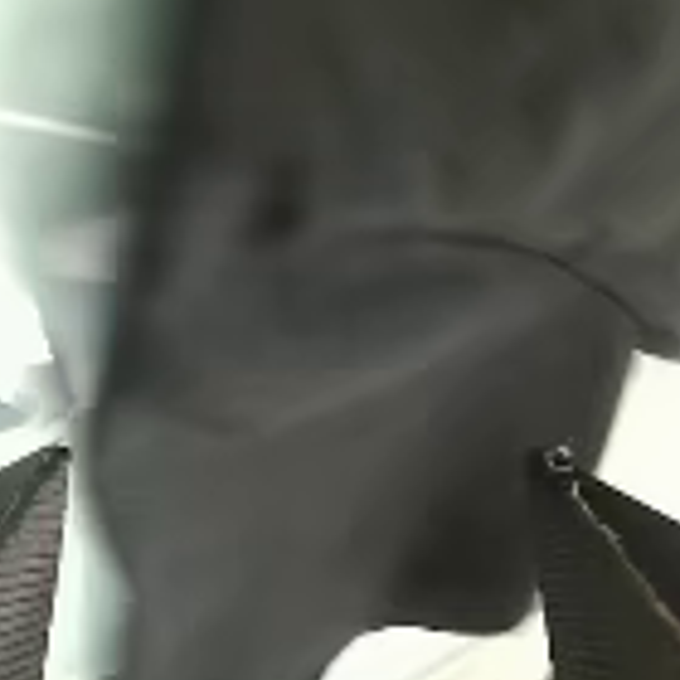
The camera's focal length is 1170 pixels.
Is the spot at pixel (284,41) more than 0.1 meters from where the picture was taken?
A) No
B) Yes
B
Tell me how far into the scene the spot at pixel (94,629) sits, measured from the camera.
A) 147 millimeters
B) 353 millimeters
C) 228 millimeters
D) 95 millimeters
C
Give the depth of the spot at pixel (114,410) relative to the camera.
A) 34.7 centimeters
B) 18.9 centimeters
B
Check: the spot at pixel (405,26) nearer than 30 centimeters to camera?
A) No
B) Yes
B
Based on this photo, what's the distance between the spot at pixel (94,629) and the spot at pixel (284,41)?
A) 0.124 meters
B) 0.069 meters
A
